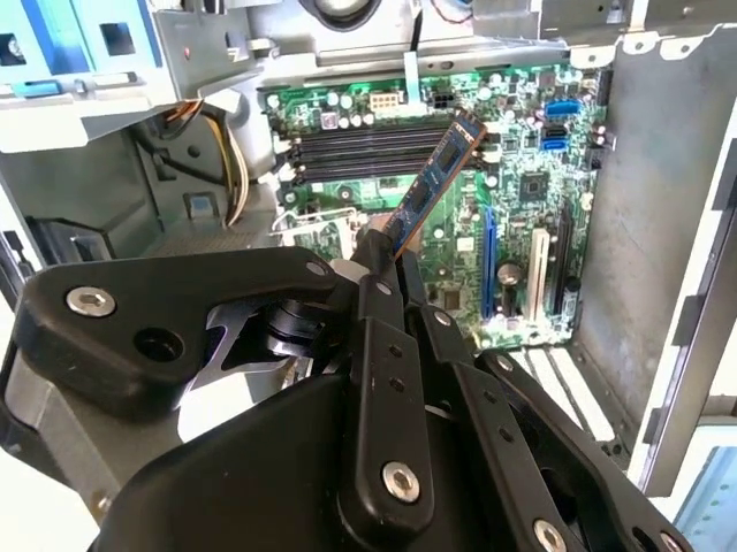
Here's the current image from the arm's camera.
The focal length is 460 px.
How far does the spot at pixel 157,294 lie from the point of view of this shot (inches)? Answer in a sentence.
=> The depth of the spot at pixel 157,294 is 3.1 inches.
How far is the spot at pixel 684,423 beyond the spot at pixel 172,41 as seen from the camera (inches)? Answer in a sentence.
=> Relative to the spot at pixel 172,41, the spot at pixel 684,423 is further back by 2.9 inches.
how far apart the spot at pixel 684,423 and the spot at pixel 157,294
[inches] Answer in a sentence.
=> Between the spot at pixel 684,423 and the spot at pixel 157,294, the distance is 11.7 inches.
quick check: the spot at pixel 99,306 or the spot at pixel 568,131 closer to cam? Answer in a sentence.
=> Comparing the spot at pixel 99,306 with the spot at pixel 568,131, the nearer to the camera is the spot at pixel 99,306.
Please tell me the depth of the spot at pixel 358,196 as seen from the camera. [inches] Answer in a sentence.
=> Judging by eye, the spot at pixel 358,196 is 14.1 inches from the camera.
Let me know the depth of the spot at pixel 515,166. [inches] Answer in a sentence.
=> The range from the camera to the spot at pixel 515,166 is 13.6 inches.
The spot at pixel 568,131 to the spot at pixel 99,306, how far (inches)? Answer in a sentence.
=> Measured in 3D, the distance from the spot at pixel 568,131 to the spot at pixel 99,306 is 13.4 inches.
